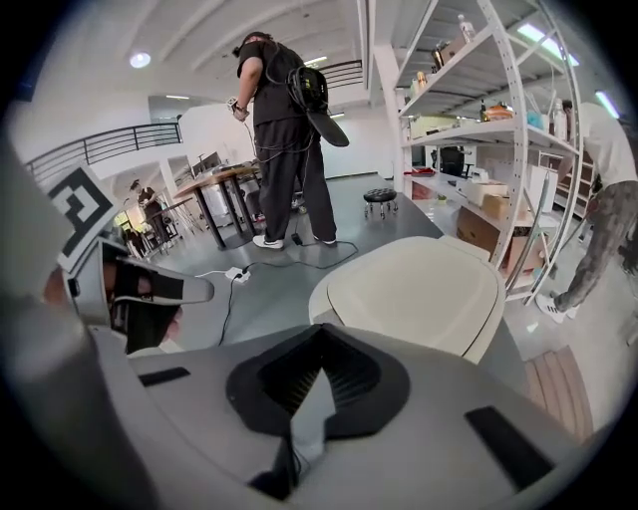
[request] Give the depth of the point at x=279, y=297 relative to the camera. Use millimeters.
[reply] 758 mm
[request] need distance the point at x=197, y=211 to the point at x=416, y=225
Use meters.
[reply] 7.577 m
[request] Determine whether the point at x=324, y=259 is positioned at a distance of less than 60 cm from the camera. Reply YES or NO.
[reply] NO
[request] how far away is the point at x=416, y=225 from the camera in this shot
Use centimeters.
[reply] 113.2 cm
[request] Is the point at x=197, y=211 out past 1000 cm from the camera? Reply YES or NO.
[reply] NO
